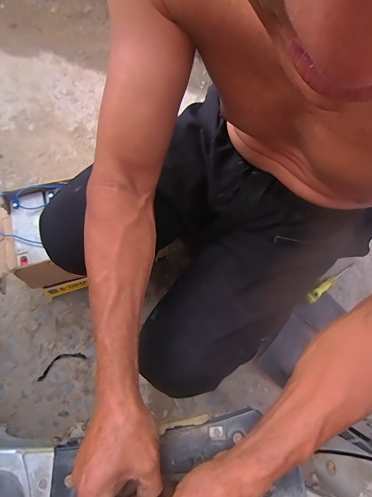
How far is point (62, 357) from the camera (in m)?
0.652
